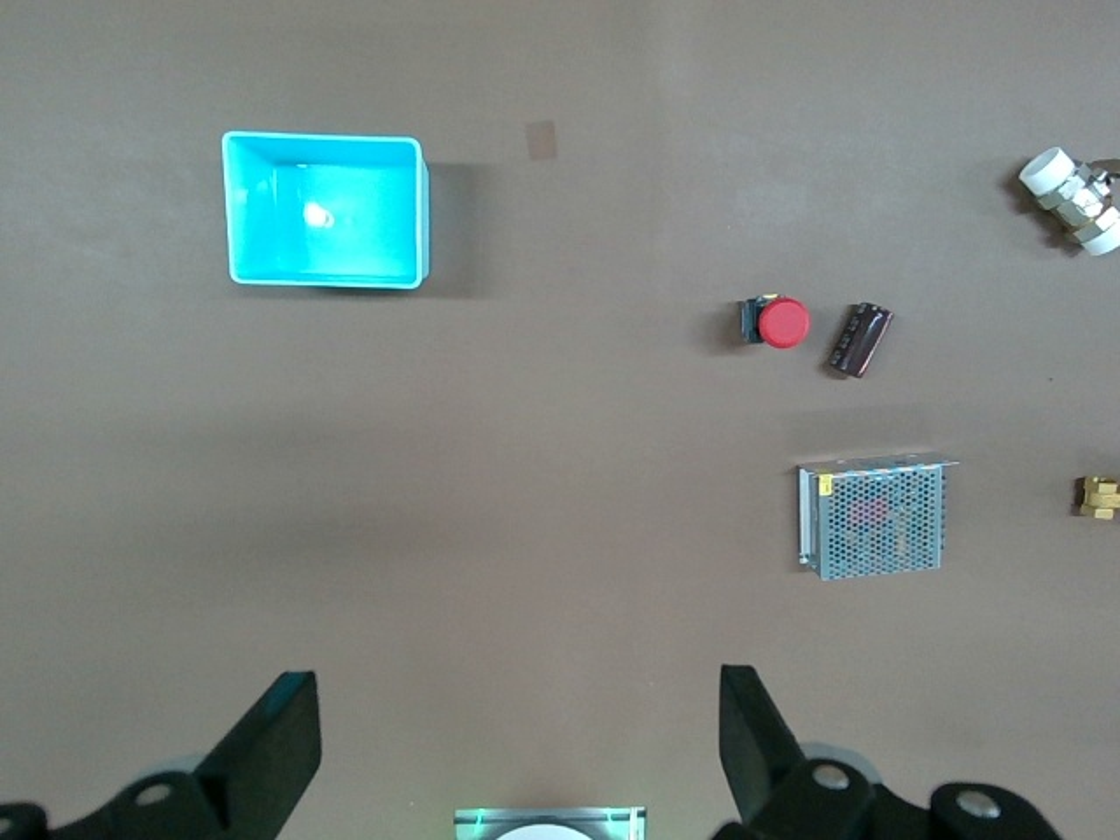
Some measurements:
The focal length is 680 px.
Question: Please work out how wide the red button is. Use cm.
Answer: 4 cm.

